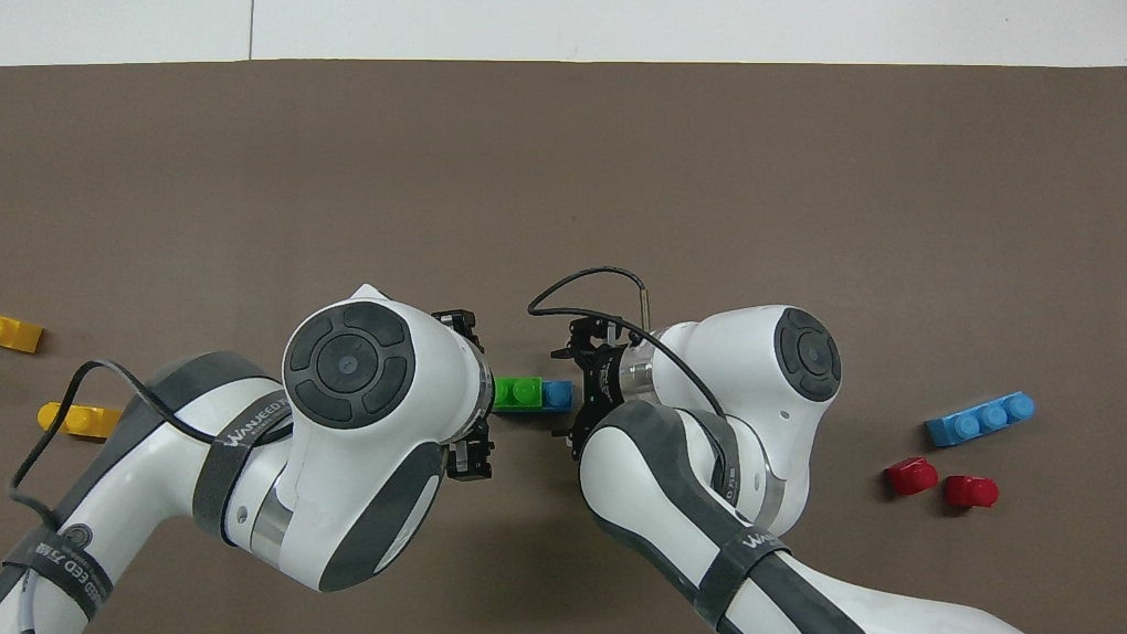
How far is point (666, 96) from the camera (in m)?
0.895
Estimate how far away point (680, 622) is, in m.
0.828
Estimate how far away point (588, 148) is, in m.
0.888
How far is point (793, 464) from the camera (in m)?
0.550
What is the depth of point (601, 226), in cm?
88.1
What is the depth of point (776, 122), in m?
0.889
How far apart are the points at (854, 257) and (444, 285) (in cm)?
47.5
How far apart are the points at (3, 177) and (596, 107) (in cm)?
69.9
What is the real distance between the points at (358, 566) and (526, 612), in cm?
42.7
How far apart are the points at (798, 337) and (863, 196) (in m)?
0.438
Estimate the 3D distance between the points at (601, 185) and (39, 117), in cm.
66.6
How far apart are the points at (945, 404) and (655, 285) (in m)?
0.350
